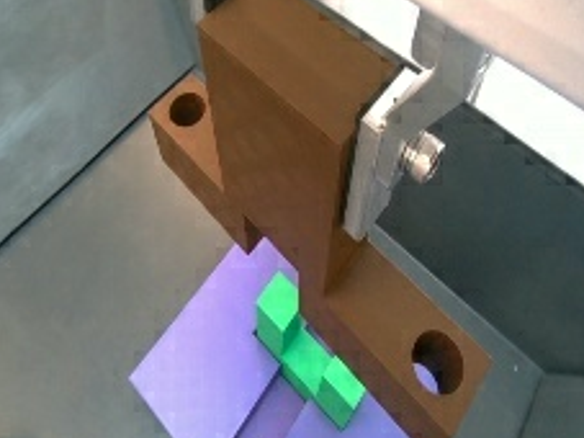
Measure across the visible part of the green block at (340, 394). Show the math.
Actual size ~ 3.0 cm
Opposite edges: (321, 385), (358, 403)
Size in the image = sqrt((358 - 321)**2 + (403 - 385)**2) = 41 px
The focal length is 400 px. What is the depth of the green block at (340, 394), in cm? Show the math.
Depth = focal length * actual size / size in the image = 400 * 3.0 / 41 = 29.3 cm
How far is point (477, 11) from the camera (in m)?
0.066
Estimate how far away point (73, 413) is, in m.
0.398
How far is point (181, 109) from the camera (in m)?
0.225
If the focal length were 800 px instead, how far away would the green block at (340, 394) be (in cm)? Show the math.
Depth = focal length * actual size / size in the image = 800 * 3.0 / 41 = 58.5 cm
